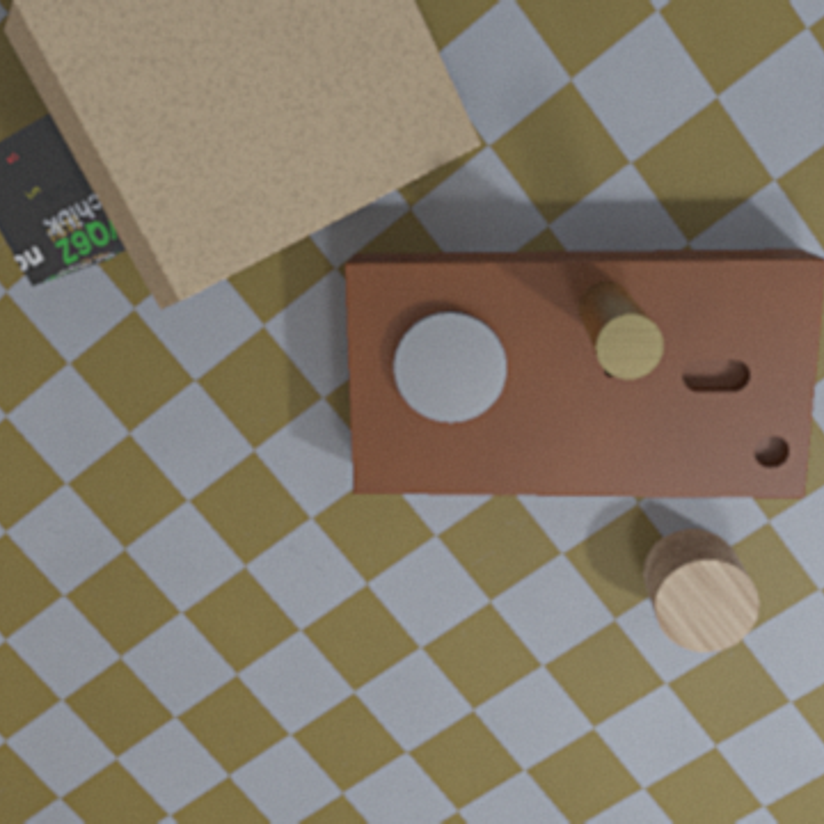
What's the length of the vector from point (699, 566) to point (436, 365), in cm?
about 12.6 cm
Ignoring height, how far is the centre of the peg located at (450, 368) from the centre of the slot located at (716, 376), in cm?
about 9.5 cm
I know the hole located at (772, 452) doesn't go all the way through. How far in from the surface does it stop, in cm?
about 0.7 cm
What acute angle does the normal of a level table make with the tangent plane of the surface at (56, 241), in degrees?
about 90°
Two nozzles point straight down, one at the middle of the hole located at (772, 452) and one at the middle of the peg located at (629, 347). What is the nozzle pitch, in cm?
about 8.1 cm
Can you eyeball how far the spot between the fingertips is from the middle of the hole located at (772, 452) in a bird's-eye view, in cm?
about 13.4 cm
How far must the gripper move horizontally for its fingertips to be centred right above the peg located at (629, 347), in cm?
about 5.4 cm
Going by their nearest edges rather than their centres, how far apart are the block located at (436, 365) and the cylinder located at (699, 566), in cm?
about 2.5 cm
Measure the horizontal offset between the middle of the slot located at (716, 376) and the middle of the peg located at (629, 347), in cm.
about 4.7 cm
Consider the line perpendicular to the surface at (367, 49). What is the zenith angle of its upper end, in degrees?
about 36°
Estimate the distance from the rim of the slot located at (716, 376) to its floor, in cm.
about 0.8 cm
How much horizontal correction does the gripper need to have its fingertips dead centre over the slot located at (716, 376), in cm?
about 10.0 cm
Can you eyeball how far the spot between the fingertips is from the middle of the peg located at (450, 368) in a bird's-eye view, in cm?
about 4.2 cm
